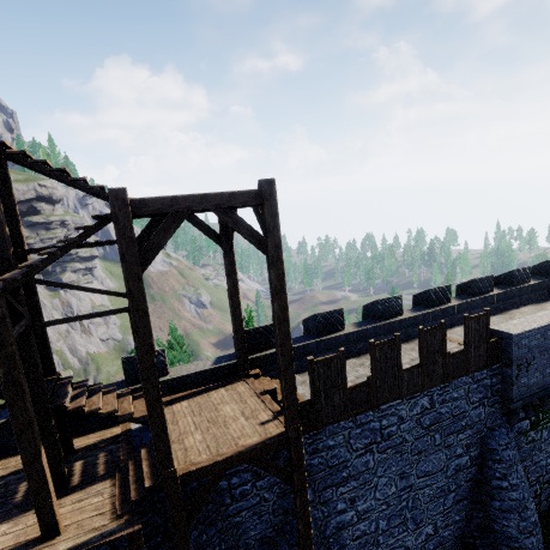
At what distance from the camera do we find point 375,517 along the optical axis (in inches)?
477

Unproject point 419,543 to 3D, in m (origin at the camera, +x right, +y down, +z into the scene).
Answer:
(5.18, 9.58, 13.07)

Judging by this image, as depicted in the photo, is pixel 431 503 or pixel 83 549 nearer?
pixel 83 549

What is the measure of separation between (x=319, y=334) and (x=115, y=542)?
911 cm

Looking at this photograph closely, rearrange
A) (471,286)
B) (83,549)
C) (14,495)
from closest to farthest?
(83,549)
(14,495)
(471,286)

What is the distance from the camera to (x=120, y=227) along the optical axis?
23.9 feet

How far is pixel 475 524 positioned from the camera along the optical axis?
13.8 metres

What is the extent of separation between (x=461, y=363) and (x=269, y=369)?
6.78 meters

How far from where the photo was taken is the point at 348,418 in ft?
36.6

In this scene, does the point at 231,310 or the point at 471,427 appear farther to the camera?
the point at 471,427

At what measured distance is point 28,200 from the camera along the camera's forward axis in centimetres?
8081

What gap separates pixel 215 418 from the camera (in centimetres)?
1046

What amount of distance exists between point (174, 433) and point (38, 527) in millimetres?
3206

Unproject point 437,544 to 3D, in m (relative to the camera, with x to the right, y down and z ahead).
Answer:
(6.00, 9.93, 13.44)

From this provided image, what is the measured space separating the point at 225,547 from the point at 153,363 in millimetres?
5881

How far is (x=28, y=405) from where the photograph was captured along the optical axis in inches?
293

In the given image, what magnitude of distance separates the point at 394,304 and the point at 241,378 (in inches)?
295

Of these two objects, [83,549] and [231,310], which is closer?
[83,549]

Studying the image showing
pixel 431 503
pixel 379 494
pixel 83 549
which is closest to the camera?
pixel 83 549

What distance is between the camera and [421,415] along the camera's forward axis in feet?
40.7

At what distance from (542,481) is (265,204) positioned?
677 inches

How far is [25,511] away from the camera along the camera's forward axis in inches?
345

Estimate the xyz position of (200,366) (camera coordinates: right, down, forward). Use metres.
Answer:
(-2.56, 3.20, 13.41)
